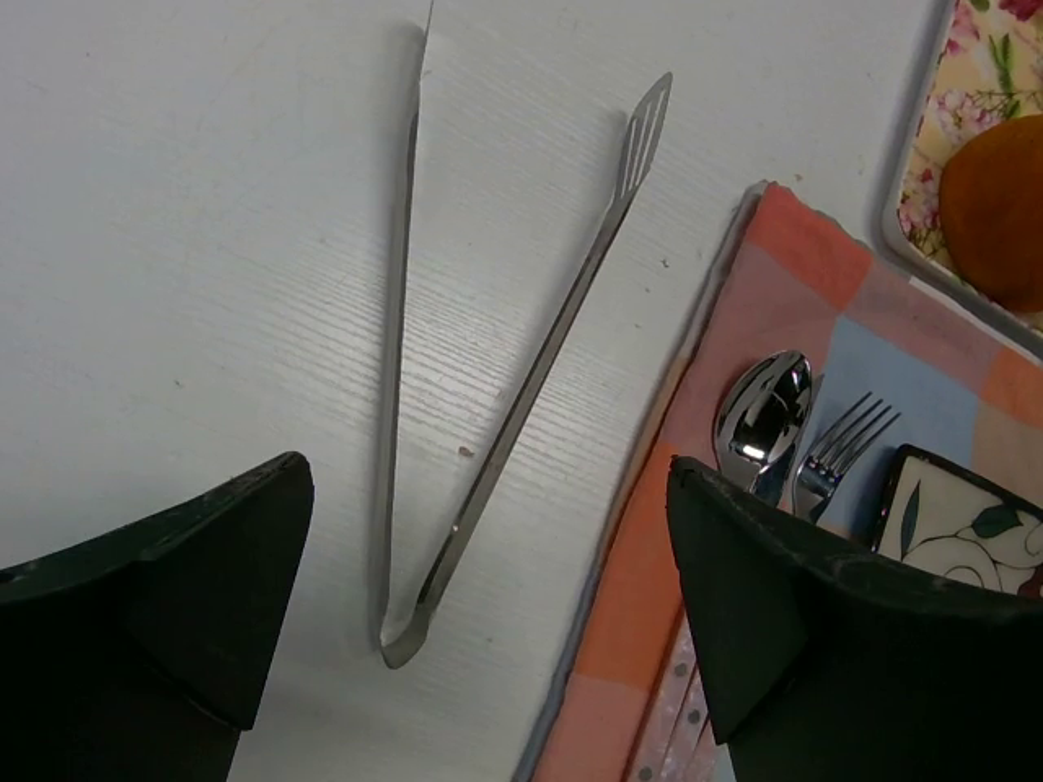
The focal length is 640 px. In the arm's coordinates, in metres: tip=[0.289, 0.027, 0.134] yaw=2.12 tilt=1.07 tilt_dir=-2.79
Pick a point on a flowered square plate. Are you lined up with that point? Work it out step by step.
Flowered square plate: pixel (983, 82)
Where the gripper would land if lowered straight down: (402, 480)
Offset right in the image: about 0.340 m
Offset up in the image: about 0.240 m
Image right, in the arm's axes = (cos(yaw), sin(yaw)) = (cos(2.12), sin(2.12)) = (-0.522, 0.853)
Image up, in the arm's axes = (-sin(yaw), cos(yaw)) = (-0.853, -0.522)
Move = offset right * image right + offset up * image up = 0.340 * (-0.522, 0.853) + 0.240 * (-0.853, -0.522) = (-0.382, 0.165) m
New position = tip + move = (0.289, 0.027) + (-0.382, 0.165) = (-0.093, 0.192) m
Length of the move = sqrt((-0.382)^2 + 0.165^2) = 0.416 m
Lined up (within 0.02 m)? 0.416 >= 0.02, so no
